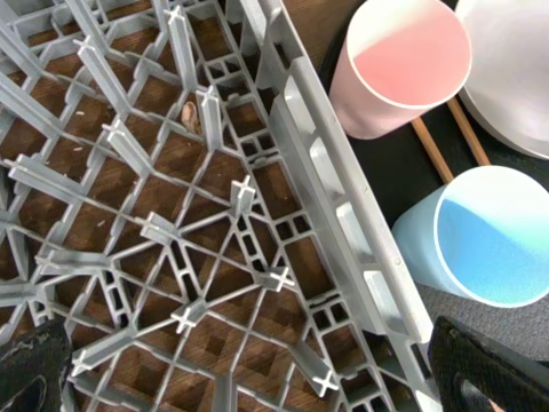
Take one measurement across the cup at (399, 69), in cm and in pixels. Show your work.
Physical size ≈ 7.8 cm
Endpoints: (336, 69), (469, 69)
Size in pixels = 469 - 336 = 133 px
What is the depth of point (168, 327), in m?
0.261
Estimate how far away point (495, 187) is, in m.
0.219
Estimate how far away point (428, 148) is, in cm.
29.3
